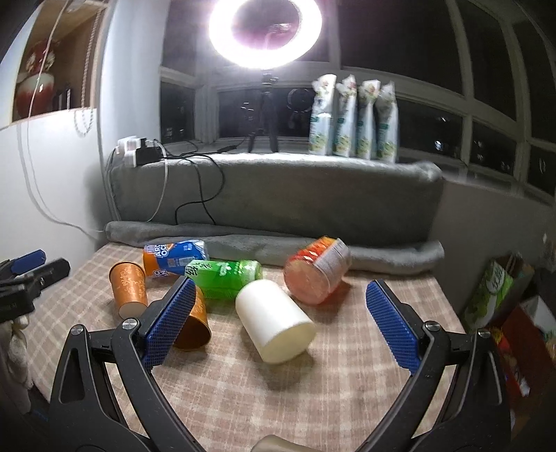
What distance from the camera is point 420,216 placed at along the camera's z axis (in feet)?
1.25

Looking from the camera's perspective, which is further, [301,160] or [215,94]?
[215,94]

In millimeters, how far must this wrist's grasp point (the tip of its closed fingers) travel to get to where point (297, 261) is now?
177

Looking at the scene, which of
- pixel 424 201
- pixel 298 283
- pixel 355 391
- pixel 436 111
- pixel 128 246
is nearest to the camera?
pixel 355 391

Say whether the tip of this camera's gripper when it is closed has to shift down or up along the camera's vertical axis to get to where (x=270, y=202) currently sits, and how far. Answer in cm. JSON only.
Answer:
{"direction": "up", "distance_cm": 7.0}

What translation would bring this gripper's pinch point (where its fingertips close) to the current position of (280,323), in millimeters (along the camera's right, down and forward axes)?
(1, 70, 74)

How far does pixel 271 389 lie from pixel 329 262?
0.19m

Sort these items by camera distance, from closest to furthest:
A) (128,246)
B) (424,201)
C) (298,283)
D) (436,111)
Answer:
(298,283) → (424,201) → (128,246) → (436,111)

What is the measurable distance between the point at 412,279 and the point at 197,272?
0.39m

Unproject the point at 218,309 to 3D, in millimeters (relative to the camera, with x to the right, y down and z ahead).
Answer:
(-95, 140, 305)

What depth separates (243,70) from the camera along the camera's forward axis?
3.080ft

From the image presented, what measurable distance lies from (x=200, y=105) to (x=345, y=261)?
1.13 m

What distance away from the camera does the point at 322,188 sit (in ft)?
1.30

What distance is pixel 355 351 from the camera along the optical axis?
22.9 cm

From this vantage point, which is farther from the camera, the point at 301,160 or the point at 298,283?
the point at 301,160

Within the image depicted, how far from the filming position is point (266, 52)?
38.9 cm

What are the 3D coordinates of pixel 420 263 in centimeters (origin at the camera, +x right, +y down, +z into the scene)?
(27.4, 8.4, 34.2)

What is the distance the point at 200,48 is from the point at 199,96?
31.4cm

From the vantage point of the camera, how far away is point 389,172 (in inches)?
14.29

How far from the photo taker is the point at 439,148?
0.97 metres

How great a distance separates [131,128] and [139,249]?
0.43 metres

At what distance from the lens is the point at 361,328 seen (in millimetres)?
265

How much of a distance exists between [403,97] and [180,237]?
48.63 inches

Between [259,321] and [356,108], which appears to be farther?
[356,108]

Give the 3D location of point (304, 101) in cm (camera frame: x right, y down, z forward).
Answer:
(13.2, -62.7, 100.8)

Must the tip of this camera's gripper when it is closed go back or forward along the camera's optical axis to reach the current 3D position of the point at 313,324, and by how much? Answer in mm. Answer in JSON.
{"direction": "forward", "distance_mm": 90}

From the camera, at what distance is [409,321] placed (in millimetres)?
69
